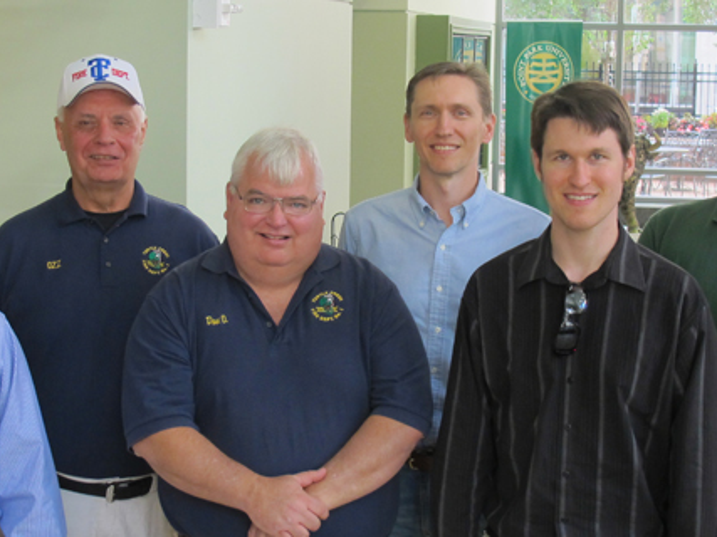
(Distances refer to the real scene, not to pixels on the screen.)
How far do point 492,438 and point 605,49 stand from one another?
11158 millimetres

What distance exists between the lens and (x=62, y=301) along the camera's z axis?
2.38m

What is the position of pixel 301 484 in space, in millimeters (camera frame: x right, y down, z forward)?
(-127, 479, 2052)

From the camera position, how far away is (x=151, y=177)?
3.87 meters

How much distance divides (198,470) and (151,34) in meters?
2.26

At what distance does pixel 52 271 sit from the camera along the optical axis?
7.88ft

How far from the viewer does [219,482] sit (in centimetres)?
203

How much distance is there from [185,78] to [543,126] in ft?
6.94

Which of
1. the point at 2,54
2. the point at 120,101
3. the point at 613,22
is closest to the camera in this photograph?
the point at 120,101

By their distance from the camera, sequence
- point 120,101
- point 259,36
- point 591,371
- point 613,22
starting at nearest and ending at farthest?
point 591,371, point 120,101, point 259,36, point 613,22

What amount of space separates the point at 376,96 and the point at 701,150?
6.39 metres

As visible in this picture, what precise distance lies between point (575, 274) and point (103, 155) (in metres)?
1.24

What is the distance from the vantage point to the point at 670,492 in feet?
6.29

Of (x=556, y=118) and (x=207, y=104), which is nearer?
(x=556, y=118)

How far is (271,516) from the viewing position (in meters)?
2.02

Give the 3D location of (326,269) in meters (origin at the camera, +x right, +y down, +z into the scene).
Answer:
(-0.08, 0.00, 2.22)

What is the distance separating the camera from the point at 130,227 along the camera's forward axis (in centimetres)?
246

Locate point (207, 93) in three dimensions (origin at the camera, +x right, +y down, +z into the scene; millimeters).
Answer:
(-647, -751, 3952)

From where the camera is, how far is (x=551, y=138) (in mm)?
1986

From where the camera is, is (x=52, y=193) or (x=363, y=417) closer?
(x=363, y=417)

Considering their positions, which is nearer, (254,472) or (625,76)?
(254,472)

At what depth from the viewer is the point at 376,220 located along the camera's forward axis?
8.58 ft

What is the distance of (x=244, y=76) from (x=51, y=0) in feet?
3.20
